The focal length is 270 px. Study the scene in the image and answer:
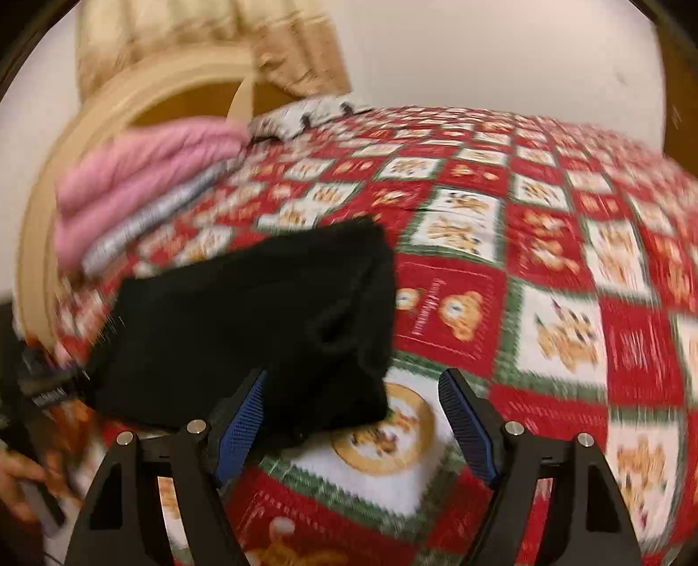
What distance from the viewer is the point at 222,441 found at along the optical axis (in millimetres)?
63

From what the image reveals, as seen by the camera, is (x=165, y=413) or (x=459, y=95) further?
(x=459, y=95)

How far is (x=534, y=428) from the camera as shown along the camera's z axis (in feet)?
0.34

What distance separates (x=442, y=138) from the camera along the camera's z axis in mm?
501

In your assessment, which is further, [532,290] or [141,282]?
[141,282]

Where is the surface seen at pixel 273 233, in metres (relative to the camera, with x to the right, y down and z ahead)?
(-0.086, -0.057, 0.301)

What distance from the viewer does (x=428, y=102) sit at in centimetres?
161.6

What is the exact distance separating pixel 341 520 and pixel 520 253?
23.4 cm

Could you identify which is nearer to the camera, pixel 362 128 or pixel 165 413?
pixel 165 413

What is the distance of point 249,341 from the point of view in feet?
0.51

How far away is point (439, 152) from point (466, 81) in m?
1.68

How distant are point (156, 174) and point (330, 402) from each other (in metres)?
0.62

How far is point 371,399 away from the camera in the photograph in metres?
0.12

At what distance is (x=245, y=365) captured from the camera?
0.481 feet

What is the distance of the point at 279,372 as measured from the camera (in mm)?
118

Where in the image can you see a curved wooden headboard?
[85,141]

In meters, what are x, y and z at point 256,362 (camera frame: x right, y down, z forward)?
(-0.053, 0.045, 0.146)

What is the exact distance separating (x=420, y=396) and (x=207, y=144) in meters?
0.71
